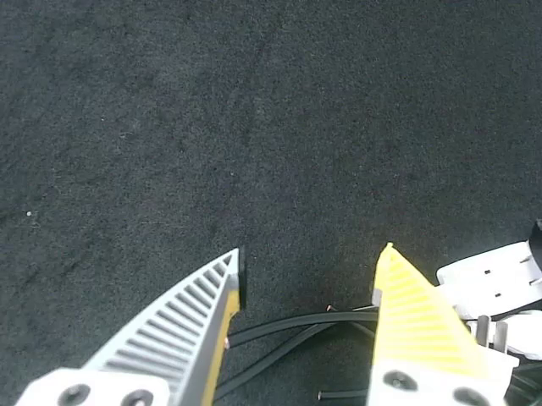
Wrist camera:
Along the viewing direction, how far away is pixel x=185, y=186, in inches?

8.2

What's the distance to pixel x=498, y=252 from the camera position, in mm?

190

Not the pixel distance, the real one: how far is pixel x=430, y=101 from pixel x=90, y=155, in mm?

208

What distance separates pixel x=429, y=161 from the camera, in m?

0.234

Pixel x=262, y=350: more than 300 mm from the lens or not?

no

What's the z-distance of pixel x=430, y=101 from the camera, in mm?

248

